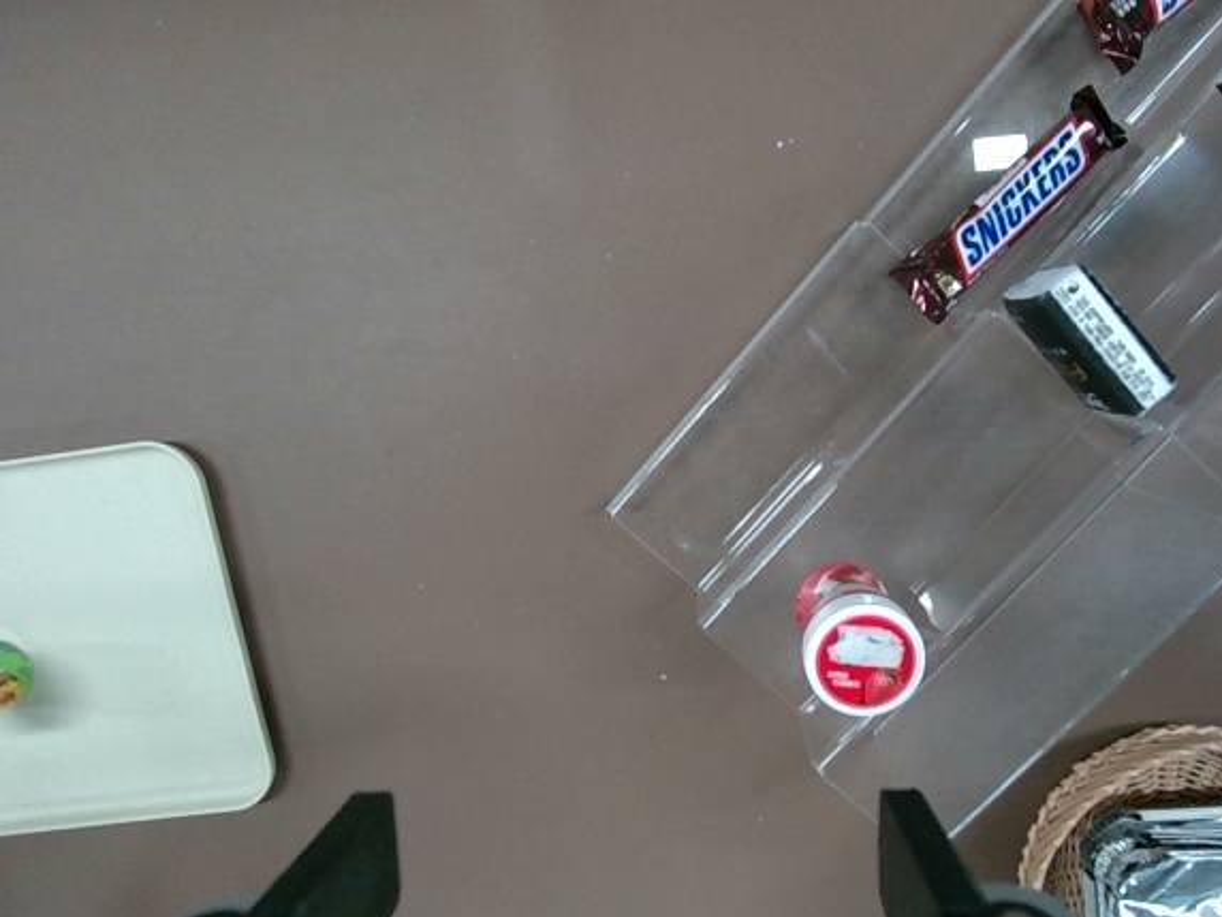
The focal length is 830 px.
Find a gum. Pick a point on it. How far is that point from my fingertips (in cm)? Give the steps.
Where the fingertips would meet: at (642, 797), depth ≈ 15.5 cm
Gum: at (11, 676), depth ≈ 57.0 cm
Forward = object depth - fingertip depth = 57.0 - 15.5 = 41.5 cm
Right of the fingertips ≈ -46.7 cm
Down from the fingertips ≈ 6.0 cm
Total distance = sqrt(forward^2 + right^2 + down^2) = sqrt(41.5^2 + (-46.7)^2 + 6.0^2) = 62.8 cm
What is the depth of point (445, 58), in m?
0.496
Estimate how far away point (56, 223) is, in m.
0.524
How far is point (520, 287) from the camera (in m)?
0.519
